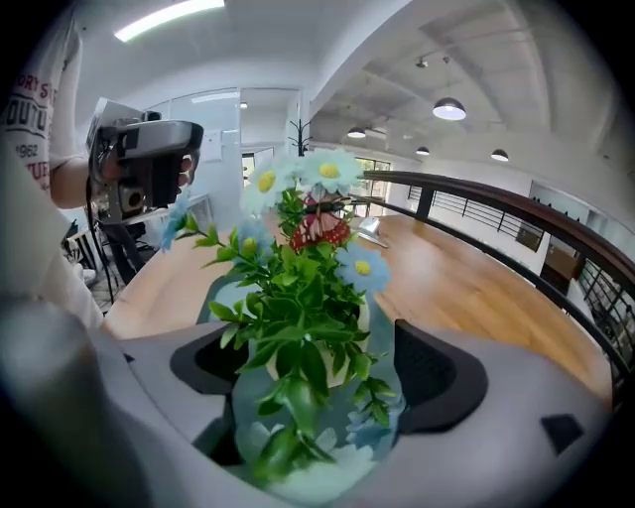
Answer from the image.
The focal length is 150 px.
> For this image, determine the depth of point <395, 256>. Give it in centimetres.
34.2 centimetres, roughly.
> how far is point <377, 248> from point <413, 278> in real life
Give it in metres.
~0.133 metres
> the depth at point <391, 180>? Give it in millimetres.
863 millimetres.
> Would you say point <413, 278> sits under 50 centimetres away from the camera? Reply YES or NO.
YES
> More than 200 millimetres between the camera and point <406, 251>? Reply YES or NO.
YES
